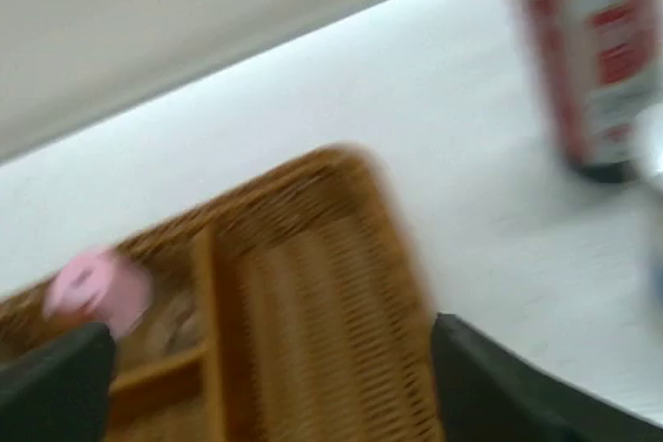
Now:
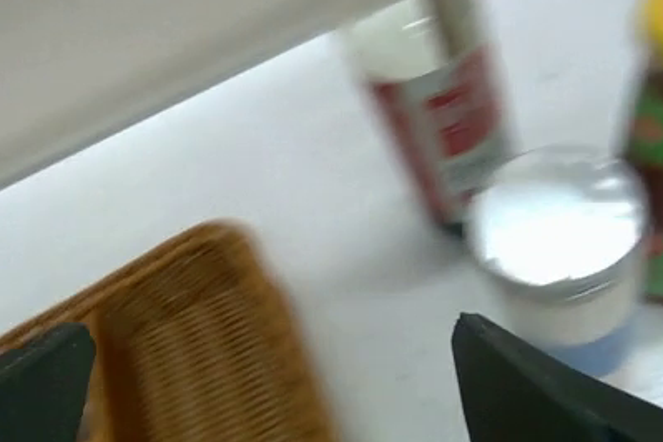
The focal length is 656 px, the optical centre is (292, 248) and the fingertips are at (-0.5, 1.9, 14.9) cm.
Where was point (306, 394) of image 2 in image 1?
[415, 327]
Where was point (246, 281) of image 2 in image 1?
[364, 209]
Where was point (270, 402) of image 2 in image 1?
[377, 331]
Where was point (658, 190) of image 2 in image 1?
out of view
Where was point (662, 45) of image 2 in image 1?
out of view
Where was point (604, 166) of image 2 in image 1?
out of view
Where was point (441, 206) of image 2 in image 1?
[579, 147]
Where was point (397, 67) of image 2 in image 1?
out of view
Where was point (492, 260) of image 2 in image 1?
[662, 174]
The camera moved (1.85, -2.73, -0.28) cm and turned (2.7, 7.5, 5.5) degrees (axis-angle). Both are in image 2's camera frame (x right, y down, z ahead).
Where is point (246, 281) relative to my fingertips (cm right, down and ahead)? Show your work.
Match in image 1: (364, 209)
Lens distortion: small
Without the rotation = (364, 209) rotated by (-2.7, -7.5, -5.5) degrees = (275, 238)
Parallax in y = 238 − 281 = -43 px
Pixels from centre = 238 − 248 = -10 px
Depth = (focal length × move down − pixels from centre × move ahead) / parallax = (656 × (-2.73) − (-10) × (-0.28)) / (-43) = (-1790.88 − 2.8) / (-43) = -1793.68 / (-43) = 41.7 cm
Right of the camera = (x − centre x) × depth / focal length = (246 − 292) × 41.7 / 656 = -2.9 cm
Down from the camera = (y − centre y) × depth / focal length = (281 − 248) × 41.7 / 656 = 2.1 cm
From the fingertips = (right, down, depth) − fingertips = (-2.9, 2.1, 41.7) − (-0.5, 1.9, 14.9) = (-2.4, 0.2, 26.8) cm
Between the fingers? no
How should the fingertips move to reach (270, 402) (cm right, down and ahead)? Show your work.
Match in image 1: (377, 331)
Lens distortion: small
Without the rotation = (377, 331) rotated by (-2.7, -7.5, -5.5) degrees = (300, 357)
Parallax in y = 357 − 402 = -45 px
Pixels from centre = 357 − 248 = 109 px
Depth = (focal length × move down − pixels from centre × move ahead) / parallax = (656 × (-2.73) − 109 × (-0.28)) / (-45) = (-1790.88 − (-30.52)) / (-45) = -1760.36 / (-45) = 39.1 cm
Right of the camera = (x − centre x) × depth / focal length = (270 − 292) × 39.1 / 656 = -1.3 cm
Down from the camera = (y − centre y) × depth / focal length = (402 − 248) × 39.1 / 656 = 9.2 cm
From the fingertips = (right, down, depth) − fingertips = (-1.3, 9.2, 39.1) − (-0.5, 1.9, 14.9) = (-0.8, 7.3, 24.2) cm
Between the fingers? no
